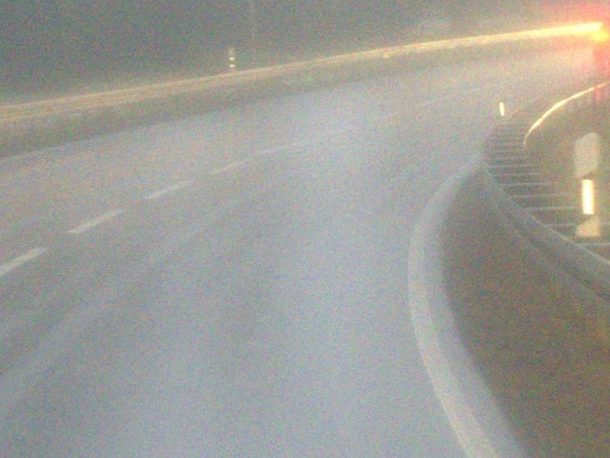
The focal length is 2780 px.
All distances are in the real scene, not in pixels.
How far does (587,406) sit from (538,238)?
3.25 feet

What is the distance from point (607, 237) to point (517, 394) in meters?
1.02

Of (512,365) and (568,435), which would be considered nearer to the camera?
(568,435)

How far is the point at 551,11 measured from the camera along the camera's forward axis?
14949 mm

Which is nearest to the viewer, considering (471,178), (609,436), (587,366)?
(609,436)

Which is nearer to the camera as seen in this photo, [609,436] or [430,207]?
[609,436]

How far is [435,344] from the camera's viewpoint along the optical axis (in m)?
17.8

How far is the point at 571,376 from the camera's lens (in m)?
16.2

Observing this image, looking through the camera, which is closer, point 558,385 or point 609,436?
point 609,436

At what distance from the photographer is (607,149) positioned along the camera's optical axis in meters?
15.0

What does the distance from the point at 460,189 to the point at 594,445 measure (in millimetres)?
2639

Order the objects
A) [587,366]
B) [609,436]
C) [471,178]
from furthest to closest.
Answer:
[587,366]
[471,178]
[609,436]

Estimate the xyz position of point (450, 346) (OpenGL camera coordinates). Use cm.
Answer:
(90, -72, -1734)

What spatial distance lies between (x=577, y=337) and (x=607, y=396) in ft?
10.5

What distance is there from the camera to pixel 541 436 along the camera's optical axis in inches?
525

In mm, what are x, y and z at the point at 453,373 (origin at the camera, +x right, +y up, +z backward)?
(838, -814, -15880)

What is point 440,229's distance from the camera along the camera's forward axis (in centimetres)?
1499

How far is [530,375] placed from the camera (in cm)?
1541

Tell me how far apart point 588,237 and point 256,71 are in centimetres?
4897

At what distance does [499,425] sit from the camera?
1334 centimetres

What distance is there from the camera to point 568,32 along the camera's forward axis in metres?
15.0

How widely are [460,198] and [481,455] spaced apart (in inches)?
106

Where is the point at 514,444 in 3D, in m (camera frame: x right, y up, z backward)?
(0.94, -0.96, -12.68)
